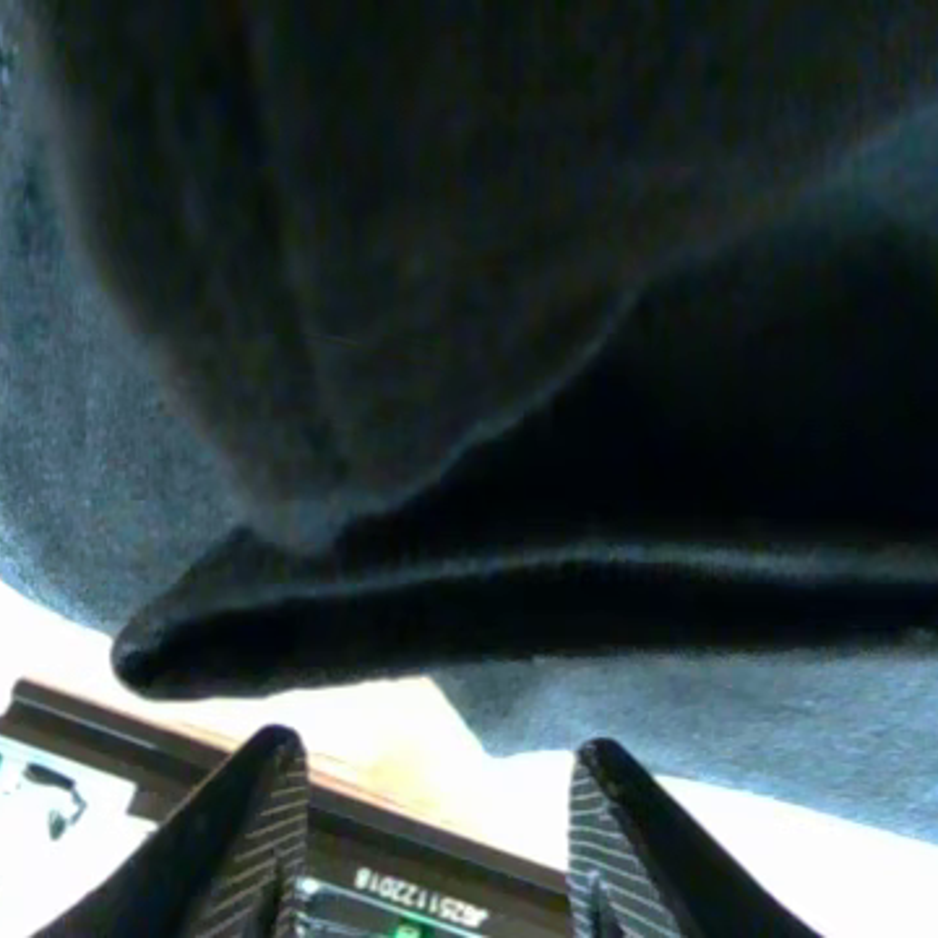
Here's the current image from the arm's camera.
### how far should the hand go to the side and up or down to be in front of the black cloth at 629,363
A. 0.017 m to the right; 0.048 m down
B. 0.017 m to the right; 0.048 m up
B. 0.017 m to the right; 0.048 m up

